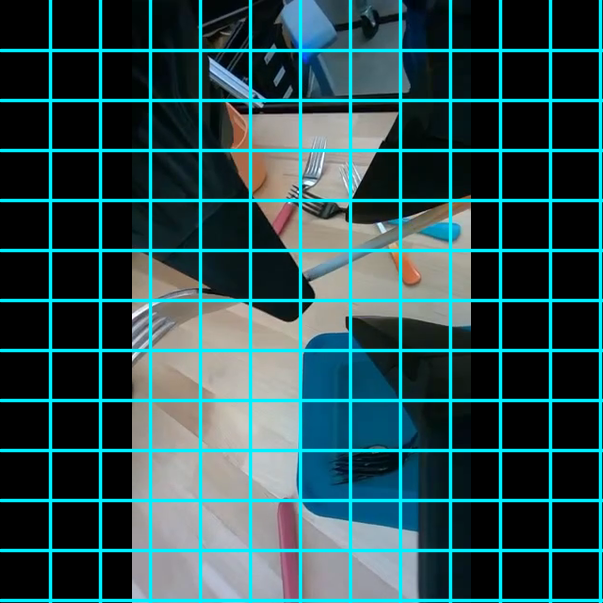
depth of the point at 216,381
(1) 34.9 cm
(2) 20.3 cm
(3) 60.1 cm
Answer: 1
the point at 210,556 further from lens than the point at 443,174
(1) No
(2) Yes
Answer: 2
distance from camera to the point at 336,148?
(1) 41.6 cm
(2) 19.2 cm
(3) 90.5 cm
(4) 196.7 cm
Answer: 1
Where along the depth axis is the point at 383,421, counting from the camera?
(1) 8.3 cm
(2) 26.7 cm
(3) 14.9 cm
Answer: 2
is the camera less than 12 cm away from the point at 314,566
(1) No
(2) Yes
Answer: 1
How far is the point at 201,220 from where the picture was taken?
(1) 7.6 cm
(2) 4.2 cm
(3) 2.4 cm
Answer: 1
